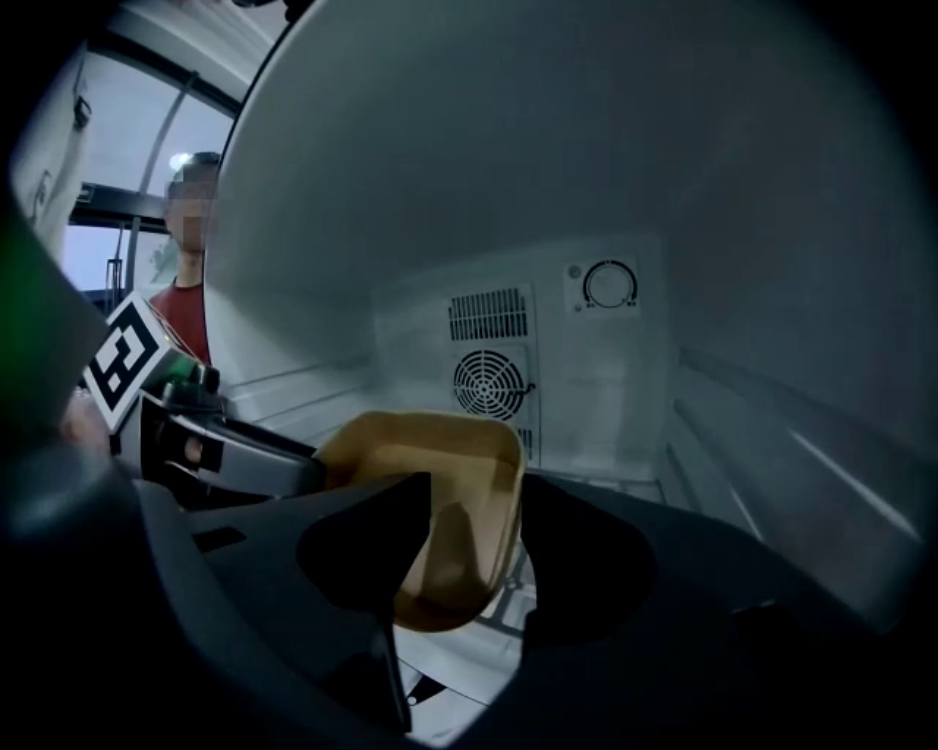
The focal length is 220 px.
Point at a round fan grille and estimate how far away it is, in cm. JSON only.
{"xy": [487, 378], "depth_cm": 22.4}
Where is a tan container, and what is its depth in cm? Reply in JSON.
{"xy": [474, 459], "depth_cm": 13.7}
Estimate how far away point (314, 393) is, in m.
0.230
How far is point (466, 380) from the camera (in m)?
0.238
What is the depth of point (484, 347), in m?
0.229
